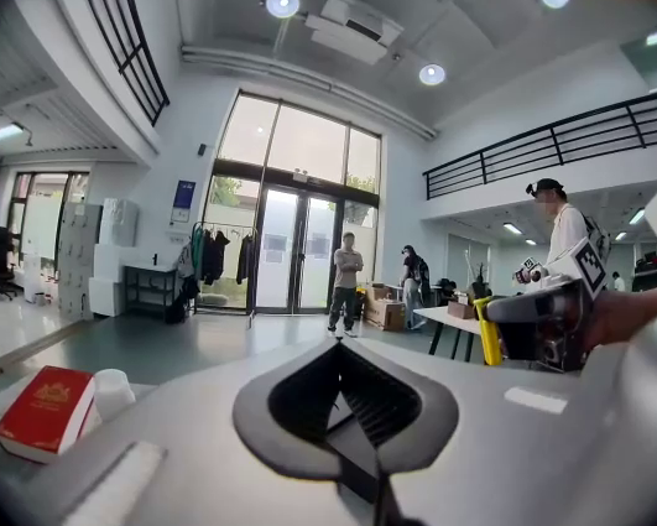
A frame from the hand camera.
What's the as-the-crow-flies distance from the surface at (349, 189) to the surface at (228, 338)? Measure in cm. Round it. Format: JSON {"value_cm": 346}
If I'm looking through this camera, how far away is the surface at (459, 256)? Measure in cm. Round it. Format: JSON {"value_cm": 486}
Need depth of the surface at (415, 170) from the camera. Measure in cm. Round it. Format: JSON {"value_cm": 416}
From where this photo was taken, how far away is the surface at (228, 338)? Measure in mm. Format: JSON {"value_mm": 2202}
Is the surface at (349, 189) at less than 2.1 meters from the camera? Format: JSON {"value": false}
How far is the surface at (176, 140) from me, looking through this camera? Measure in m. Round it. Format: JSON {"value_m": 2.23}
